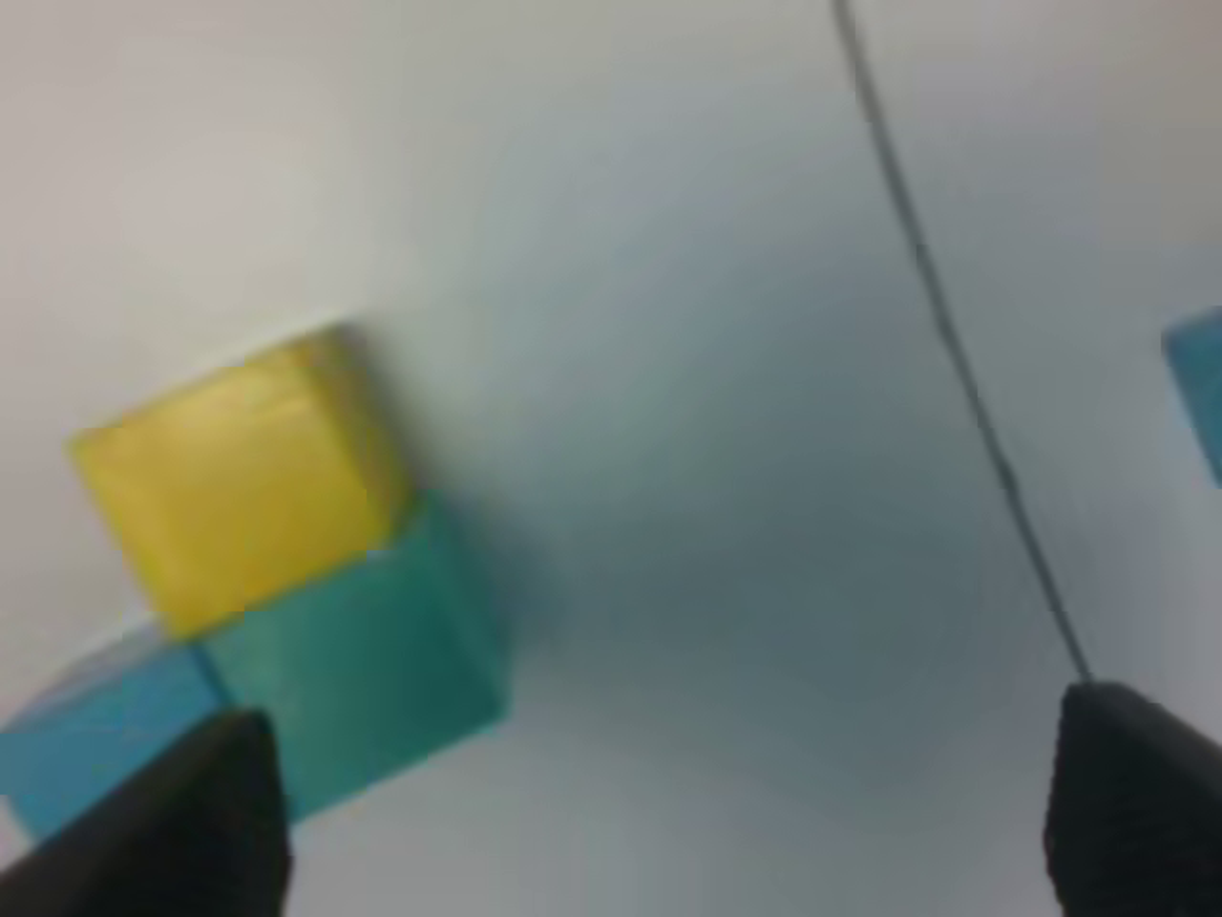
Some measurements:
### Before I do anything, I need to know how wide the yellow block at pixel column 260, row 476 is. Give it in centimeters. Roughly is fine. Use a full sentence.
The yellow block at pixel column 260, row 476 is approximately 5 cm in width.

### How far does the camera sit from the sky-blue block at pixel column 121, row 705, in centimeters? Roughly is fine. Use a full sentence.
The z-distance from the camera to the sky-blue block at pixel column 121, row 705 is 20 cm.

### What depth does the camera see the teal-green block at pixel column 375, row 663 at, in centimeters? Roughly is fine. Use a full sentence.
From the viewpoint of this photo, the teal-green block at pixel column 375, row 663 is 20 cm away.

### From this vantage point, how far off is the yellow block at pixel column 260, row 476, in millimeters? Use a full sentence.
The yellow block at pixel column 260, row 476 appears at a camera distance of 193 mm.

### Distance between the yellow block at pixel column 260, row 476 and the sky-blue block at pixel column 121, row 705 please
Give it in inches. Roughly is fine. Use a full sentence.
The real-world distance between the yellow block at pixel column 260, row 476 and the sky-blue block at pixel column 121, row 705 is approximately 2 in.

